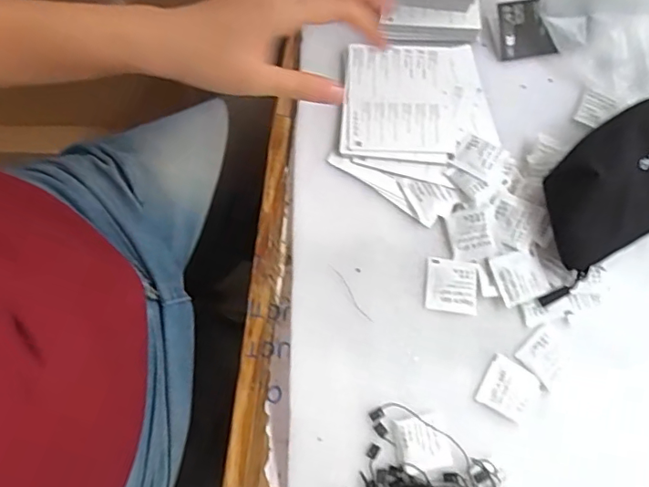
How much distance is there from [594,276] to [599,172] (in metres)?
0.090

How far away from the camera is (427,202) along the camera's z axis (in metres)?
0.444

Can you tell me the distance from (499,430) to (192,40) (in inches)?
13.94

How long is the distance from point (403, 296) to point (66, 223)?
26.8cm

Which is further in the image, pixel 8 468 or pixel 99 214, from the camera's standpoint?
pixel 99 214

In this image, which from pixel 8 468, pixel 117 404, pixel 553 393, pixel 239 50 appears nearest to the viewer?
pixel 8 468

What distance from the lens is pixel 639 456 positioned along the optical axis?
1.383 feet

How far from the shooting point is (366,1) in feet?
1.151

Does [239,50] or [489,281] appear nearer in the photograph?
[239,50]

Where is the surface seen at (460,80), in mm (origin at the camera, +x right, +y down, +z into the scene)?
(124, -149, 477)

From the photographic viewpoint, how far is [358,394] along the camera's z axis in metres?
0.392

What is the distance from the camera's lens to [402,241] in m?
0.436

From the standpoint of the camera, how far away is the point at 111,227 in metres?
0.441

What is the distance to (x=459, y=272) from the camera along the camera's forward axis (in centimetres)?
42.8

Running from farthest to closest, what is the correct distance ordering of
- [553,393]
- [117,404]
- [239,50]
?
[553,393] > [117,404] > [239,50]

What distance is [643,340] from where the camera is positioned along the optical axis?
43.7cm

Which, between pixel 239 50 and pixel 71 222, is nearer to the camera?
pixel 239 50

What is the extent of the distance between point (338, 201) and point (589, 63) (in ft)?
0.913

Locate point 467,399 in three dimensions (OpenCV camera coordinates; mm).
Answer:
(110, 120, 402)

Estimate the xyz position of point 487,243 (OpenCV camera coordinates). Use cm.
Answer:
(13.4, 0.0, 43.0)

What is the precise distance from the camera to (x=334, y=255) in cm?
42.5

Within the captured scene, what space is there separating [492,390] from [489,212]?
0.144 metres

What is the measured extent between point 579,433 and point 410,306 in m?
0.165
